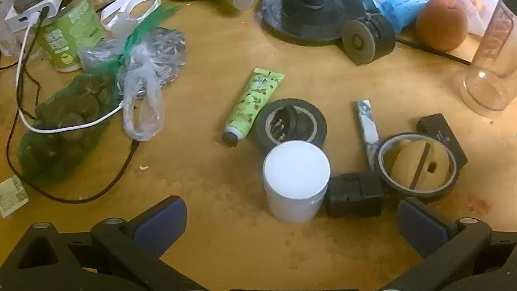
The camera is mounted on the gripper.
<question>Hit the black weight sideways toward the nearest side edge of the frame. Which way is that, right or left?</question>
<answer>Right</answer>
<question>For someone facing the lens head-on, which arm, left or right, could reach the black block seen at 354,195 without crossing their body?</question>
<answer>Left</answer>
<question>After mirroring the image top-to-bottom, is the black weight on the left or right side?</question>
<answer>Right</answer>
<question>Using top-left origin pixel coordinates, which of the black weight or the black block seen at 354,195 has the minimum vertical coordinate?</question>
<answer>The black weight</answer>
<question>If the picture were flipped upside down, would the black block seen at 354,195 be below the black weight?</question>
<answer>No</answer>
